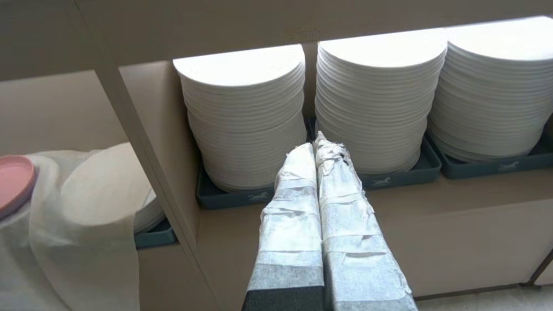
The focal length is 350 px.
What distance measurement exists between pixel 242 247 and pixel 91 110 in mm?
497

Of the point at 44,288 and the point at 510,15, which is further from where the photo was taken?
the point at 44,288

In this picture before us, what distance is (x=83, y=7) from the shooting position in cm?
37.8

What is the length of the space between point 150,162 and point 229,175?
192 mm

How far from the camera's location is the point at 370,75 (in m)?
0.58

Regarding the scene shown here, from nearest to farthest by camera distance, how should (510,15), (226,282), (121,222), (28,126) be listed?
(510,15) < (121,222) < (226,282) < (28,126)

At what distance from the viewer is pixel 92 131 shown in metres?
0.87

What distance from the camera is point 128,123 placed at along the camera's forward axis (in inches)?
19.33

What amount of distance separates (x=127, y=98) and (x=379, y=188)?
0.52 meters

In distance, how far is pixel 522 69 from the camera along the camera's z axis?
1.944ft

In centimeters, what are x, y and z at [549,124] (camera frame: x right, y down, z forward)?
(60.6, -6.9, 73.9)

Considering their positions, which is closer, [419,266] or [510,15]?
[510,15]

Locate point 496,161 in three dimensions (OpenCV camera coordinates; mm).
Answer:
(466, 14, 709)

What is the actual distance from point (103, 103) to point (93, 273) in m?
0.39

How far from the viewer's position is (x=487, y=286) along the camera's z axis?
0.89 meters

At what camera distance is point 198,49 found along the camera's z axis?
1.381 feet

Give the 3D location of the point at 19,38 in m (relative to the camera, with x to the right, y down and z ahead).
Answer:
(-0.286, -0.130, 0.394)

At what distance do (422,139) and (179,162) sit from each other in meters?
0.50

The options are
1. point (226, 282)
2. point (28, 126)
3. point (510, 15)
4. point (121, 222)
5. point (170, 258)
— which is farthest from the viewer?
point (28, 126)

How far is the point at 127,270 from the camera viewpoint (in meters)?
0.70

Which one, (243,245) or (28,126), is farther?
(28,126)

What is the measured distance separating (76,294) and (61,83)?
46.2cm

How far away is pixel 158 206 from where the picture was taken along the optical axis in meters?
0.68
